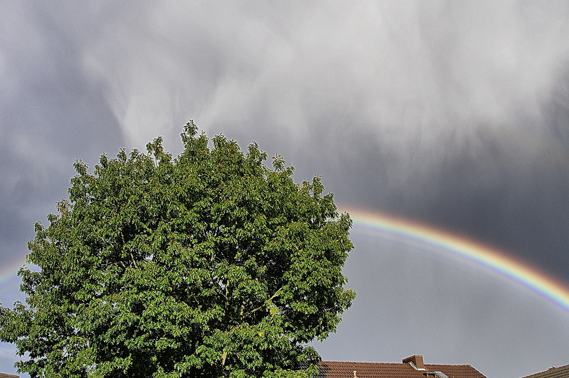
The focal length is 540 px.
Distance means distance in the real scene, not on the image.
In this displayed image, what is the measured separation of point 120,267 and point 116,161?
4.19 meters

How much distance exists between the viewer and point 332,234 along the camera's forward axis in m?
20.9

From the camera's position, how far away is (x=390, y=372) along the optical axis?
3812 cm

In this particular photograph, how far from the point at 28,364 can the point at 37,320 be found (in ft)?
6.72

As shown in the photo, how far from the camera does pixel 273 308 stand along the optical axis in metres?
18.0

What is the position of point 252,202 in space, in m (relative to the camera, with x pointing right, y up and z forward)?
(-1.11, -0.46, 18.38)

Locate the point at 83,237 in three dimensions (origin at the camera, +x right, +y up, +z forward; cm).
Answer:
(-709, -172, 1865)

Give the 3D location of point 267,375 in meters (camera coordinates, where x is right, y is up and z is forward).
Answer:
(-0.57, -6.17, 17.50)

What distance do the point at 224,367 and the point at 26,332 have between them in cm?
789

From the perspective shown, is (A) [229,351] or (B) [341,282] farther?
(B) [341,282]

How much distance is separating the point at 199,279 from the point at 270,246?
2.78 m

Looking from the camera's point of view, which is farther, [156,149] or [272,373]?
[156,149]

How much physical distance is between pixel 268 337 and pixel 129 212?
20.6 feet

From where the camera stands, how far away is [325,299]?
64.3ft

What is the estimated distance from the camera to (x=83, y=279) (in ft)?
60.0

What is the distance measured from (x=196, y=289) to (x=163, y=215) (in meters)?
2.95

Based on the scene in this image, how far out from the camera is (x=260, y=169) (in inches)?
836

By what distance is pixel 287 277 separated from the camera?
18395 mm

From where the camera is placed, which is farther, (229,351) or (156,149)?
(156,149)

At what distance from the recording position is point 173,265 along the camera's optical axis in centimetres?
1660

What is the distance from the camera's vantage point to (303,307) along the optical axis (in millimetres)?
18350
